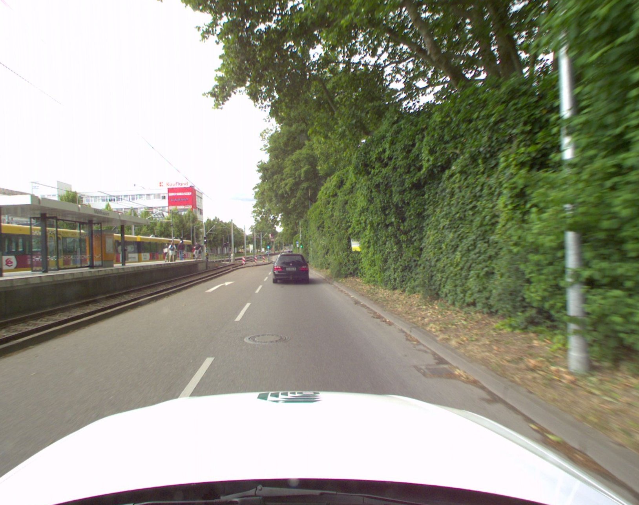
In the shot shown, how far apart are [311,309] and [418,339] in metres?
3.88

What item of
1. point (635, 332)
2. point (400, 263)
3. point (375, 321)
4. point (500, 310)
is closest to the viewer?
point (635, 332)

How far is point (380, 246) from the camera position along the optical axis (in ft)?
40.8

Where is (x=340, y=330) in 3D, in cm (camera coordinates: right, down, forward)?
(36, 148, 742)

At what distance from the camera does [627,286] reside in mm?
3725

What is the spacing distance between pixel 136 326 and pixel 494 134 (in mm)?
7678

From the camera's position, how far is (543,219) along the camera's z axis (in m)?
3.71

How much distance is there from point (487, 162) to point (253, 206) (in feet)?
154

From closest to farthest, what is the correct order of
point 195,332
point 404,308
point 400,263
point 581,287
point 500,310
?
point 581,287 → point 500,310 → point 195,332 → point 404,308 → point 400,263

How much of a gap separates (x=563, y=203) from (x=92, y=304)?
1354cm

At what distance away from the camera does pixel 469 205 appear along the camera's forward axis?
7.48 m

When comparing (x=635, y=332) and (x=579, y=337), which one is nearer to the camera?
(x=635, y=332)

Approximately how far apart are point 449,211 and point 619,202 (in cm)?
487

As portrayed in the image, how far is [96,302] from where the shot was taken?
42.1 feet

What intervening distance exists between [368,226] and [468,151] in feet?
18.1

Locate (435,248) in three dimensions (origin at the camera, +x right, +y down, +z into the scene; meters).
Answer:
(2.57, -0.10, 8.95)

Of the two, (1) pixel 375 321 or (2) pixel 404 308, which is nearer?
(1) pixel 375 321

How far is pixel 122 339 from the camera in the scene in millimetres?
6507

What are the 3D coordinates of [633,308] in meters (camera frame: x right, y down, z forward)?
(2.70, 0.48, 3.60)

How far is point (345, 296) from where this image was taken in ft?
42.9

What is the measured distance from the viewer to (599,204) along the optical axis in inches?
142

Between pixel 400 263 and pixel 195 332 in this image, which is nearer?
pixel 195 332

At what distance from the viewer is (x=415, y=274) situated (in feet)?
34.8
